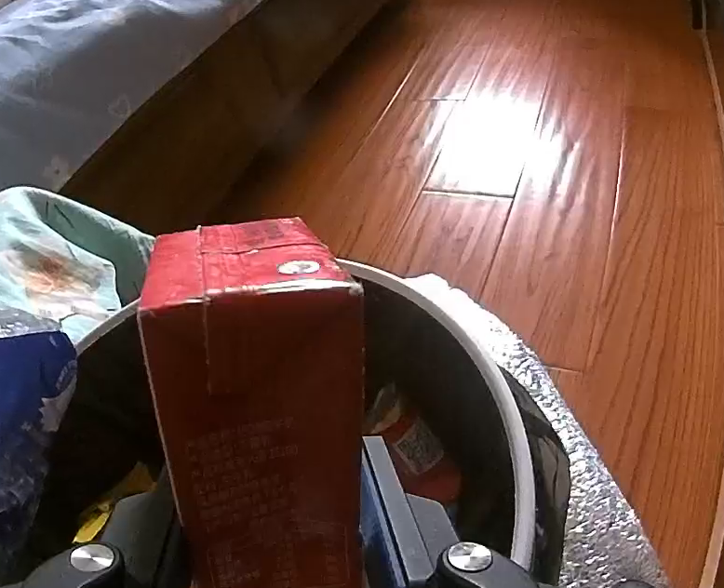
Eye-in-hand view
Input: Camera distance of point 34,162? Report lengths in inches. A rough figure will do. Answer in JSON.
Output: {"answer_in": 26}
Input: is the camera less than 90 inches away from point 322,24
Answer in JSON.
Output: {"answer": true}
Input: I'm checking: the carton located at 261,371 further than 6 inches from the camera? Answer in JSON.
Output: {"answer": false}
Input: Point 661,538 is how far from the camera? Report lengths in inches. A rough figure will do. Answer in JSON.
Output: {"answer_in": 20}
